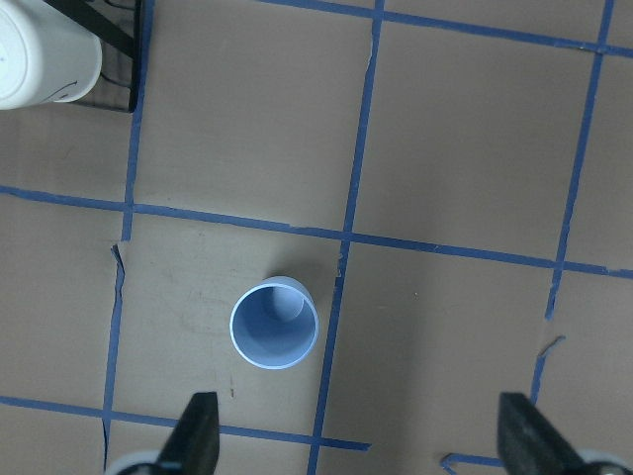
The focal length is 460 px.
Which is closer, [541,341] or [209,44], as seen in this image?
[209,44]

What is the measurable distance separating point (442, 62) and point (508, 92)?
3.10 inches

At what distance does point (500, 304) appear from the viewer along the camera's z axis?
0.515 metres

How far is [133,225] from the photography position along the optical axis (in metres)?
0.501

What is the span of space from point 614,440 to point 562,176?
0.315m

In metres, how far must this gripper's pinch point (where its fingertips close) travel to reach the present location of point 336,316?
0.356

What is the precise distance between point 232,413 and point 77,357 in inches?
7.27

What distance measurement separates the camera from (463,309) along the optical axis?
51.5 centimetres

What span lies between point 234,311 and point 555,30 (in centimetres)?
44.3

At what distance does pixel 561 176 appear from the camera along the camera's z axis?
503 mm

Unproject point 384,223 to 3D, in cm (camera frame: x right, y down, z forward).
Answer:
(7.2, -1.8, 50.5)

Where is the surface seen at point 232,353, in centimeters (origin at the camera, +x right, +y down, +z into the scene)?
(-9.7, 12.9, 51.7)

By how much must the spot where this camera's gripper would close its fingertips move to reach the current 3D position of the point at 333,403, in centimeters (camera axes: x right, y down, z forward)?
(0.4, 12.9, 36.3)

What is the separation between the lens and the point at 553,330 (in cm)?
51.9

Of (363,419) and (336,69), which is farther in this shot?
(363,419)

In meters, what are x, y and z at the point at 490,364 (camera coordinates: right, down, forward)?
(0.194, 0.142, 0.521)

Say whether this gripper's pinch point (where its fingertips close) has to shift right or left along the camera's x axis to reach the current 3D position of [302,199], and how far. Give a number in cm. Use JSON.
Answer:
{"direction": "left", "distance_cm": 3.1}

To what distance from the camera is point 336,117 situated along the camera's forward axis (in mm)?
494

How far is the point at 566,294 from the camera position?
515mm

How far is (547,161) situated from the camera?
0.501 metres

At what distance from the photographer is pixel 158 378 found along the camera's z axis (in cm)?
51.8

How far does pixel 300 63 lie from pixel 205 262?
0.781 ft

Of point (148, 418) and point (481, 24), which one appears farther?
point (148, 418)

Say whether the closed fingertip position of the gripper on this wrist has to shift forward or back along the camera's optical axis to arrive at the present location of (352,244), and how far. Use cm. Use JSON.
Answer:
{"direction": "forward", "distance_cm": 34.7}

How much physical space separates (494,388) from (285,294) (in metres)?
0.261
